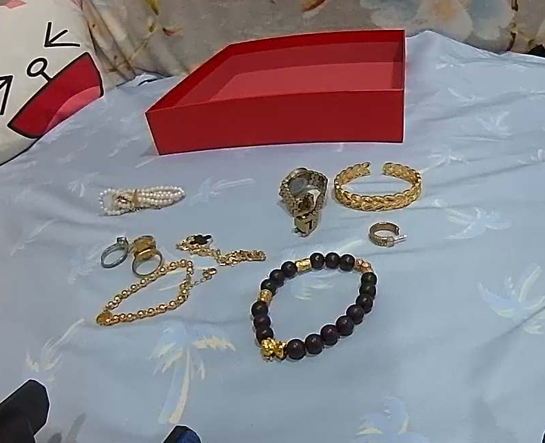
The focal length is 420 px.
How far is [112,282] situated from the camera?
9.57 inches

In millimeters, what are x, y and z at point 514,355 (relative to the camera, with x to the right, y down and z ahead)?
(99, 53, 145)

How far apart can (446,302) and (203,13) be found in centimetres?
65.8

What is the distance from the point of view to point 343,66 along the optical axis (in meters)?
0.532

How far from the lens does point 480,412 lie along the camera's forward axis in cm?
12.8

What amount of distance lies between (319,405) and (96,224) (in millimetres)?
241

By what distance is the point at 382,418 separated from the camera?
0.136 m

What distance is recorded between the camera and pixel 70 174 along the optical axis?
1.435 ft

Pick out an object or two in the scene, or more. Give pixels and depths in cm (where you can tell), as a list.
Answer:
- gold cuff (378,187): 28.4 cm
- dark bead bracelet (313,306)
- watch (303,197): 26.6 cm
- empty red box (283,98): 35.0 cm
- gold chain bracelet (147,299)
- small earring (386,234): 23.4 cm

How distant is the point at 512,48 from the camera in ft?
1.794

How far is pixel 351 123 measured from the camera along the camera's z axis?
348 millimetres

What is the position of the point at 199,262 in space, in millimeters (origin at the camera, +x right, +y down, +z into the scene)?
(-43, 22, 243)

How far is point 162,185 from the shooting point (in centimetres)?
35.0

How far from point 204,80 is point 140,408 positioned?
0.427m

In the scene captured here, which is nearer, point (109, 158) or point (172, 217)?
point (172, 217)

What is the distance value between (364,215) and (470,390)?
0.137 m

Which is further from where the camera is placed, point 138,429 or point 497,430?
point 138,429

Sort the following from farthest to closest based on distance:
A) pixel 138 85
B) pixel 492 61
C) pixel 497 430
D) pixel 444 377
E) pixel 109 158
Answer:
pixel 138 85 → pixel 492 61 → pixel 109 158 → pixel 444 377 → pixel 497 430
